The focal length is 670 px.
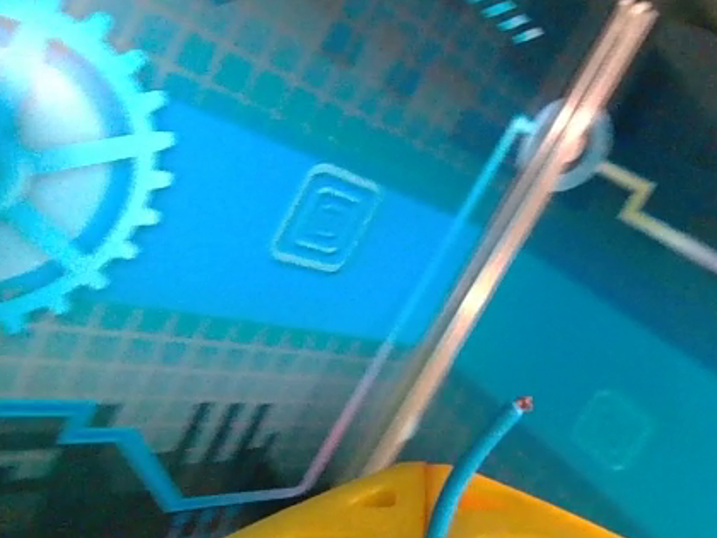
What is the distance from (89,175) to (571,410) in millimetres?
592

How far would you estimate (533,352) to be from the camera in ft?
2.768

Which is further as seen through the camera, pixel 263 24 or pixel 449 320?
pixel 449 320

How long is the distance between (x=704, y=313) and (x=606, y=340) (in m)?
0.117

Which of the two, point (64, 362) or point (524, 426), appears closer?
point (64, 362)

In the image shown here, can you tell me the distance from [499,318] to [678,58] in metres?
0.395

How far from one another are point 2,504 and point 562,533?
27.93 inches

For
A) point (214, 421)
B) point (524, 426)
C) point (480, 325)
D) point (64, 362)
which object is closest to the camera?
point (64, 362)

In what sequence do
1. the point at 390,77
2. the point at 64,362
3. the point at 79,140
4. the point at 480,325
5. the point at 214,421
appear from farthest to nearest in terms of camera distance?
the point at 480,325
the point at 214,421
the point at 390,77
the point at 64,362
the point at 79,140

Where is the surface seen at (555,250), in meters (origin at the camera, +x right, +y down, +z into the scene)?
(0.256, -0.024, 0.842)

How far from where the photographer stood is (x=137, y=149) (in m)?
0.551

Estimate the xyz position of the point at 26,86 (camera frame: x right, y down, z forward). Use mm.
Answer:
(-230, -128, 480)

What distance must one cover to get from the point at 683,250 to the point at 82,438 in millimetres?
669

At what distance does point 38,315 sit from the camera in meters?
0.575

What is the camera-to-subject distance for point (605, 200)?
80.6cm

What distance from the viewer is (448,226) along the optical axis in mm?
839

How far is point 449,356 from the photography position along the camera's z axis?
3.024 feet

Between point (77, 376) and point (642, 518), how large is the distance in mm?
610

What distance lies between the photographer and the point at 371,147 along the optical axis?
696 mm

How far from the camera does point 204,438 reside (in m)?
0.773

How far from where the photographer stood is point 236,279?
2.237ft

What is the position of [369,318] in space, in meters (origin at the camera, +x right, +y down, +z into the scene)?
(0.015, 0.062, 0.842)

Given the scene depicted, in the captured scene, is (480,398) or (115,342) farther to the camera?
(480,398)
